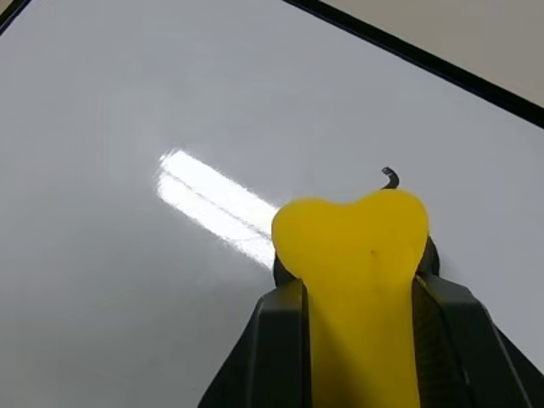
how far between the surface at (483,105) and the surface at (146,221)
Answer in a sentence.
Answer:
The surface at (146,221) lies at a distance from the surface at (483,105) of about 9.3 cm.
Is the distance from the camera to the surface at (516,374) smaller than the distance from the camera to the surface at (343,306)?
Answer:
Yes.
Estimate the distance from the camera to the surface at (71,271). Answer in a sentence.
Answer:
The distance between the lens and the surface at (71,271) is 14.3 cm.
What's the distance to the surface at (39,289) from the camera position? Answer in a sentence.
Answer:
From the lens, the surface at (39,289) is about 14.3 cm away.
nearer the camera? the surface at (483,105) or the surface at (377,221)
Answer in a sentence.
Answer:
From the camera's viewpoint, the closer of the surface at (483,105) and the surface at (377,221) is the surface at (377,221).
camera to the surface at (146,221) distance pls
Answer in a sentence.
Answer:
The camera sees the surface at (146,221) at a depth of 14.3 cm.
